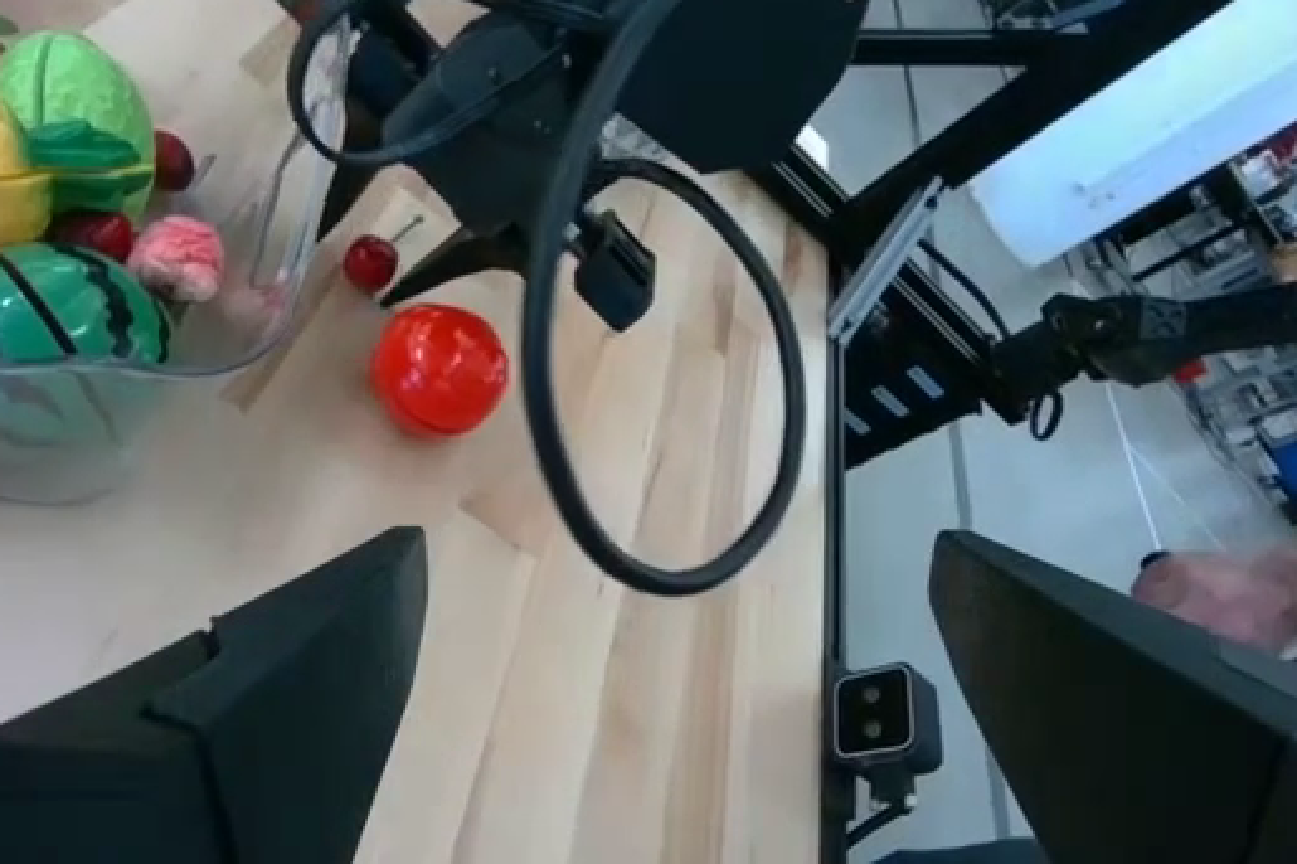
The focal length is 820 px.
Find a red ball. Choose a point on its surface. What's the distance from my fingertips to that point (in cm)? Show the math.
Where the fingertips would meet: pixel (684, 564), depth ~ 11.0 cm
Red ball: pixel (441, 366), depth ~ 31.9 cm
Forward = object depth - fingertip depth = 31.9 - 11.0 = 20.9 cm
Right of the fingertips ~ -7.5 cm
Down from the fingertips ~ -4.1 cm
Distance = sqrt(forward**2 + right**2 + down**2) = sqrt(20.9**2 + (-7.5)**2 + (-4.1)**2) = 22.6 cm
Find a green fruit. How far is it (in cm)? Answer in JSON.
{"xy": [61, 84], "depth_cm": 22.7}
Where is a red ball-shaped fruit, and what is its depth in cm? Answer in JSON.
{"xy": [368, 258], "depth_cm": 34.9}
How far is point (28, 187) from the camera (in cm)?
21.2
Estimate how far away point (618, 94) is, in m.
0.21
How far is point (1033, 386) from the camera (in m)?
0.78
